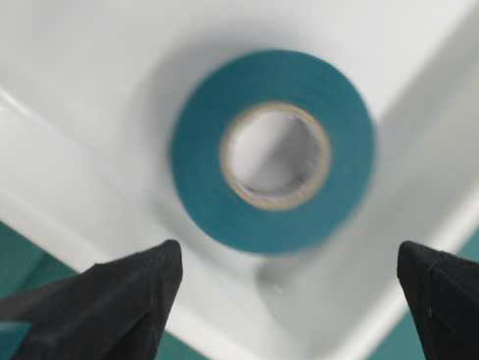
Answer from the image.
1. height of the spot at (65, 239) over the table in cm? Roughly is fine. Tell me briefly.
It's 4 centimetres up.
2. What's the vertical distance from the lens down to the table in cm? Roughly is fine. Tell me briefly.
The camera is at 23 centimetres.
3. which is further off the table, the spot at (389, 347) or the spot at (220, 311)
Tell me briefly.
It's the spot at (220, 311).
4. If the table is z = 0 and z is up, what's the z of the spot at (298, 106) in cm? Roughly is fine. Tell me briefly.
Its height is 2 centimetres.
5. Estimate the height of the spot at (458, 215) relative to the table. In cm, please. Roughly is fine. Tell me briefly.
Its height is 4 centimetres.
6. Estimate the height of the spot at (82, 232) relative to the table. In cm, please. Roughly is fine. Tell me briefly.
It's 3 centimetres up.
